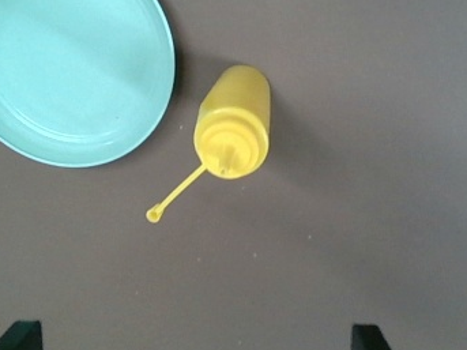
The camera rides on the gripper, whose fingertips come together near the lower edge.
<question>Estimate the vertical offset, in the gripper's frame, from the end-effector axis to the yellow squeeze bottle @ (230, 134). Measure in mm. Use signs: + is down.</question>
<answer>-47</answer>
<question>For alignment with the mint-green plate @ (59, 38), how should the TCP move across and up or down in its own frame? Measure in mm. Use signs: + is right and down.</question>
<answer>-141, -116</answer>
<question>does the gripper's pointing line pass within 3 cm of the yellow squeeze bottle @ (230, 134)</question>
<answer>No.</answer>
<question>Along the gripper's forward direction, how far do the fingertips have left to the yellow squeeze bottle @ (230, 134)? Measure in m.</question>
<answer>0.164</answer>
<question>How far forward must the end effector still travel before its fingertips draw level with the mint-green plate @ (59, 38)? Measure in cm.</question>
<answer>31.3</answer>
